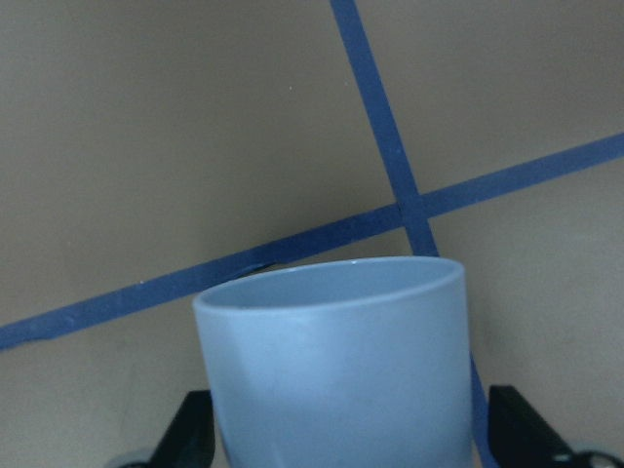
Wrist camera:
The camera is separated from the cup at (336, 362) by 9.9 centimeters.
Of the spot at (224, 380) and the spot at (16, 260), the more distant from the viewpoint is the spot at (16, 260).
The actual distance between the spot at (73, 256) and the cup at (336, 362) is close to 11.8 centimeters.
